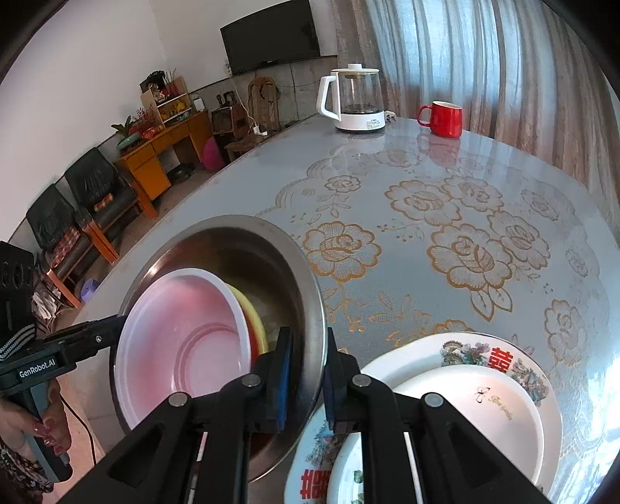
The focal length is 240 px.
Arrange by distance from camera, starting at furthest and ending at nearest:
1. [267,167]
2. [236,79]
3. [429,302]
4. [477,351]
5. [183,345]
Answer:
[236,79] → [267,167] → [429,302] → [183,345] → [477,351]

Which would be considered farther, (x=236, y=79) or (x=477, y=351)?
(x=236, y=79)

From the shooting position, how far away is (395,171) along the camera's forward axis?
35.9cm

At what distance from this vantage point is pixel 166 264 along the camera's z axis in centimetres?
16.8

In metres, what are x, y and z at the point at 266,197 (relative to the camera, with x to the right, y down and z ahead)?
(-0.059, -0.114, 0.359)

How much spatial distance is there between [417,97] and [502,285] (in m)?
1.67

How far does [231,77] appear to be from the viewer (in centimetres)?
177.6

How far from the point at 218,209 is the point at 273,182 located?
0.10 metres

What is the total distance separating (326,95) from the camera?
438 millimetres

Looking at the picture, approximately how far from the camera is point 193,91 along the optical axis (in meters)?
2.10

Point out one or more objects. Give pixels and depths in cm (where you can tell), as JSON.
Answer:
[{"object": "steel bowl", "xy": [232, 240], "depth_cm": 15.3}, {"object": "table", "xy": [426, 186], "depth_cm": 32.0}, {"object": "yellow bowl", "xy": [252, 310]}, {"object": "white kettle", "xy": [357, 101], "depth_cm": 44.9}, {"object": "pink bowl", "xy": [186, 341], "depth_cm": 15.3}, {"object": "red mug", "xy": [444, 118], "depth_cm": 41.7}]

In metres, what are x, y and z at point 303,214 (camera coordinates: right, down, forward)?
(-0.001, -0.074, 0.313)

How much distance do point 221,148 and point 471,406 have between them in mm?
2871

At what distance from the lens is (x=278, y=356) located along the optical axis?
0.298ft

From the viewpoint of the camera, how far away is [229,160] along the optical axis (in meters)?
2.37

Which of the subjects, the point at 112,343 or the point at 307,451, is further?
the point at 112,343

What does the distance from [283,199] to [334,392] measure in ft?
1.03

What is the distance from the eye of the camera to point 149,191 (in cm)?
212.5
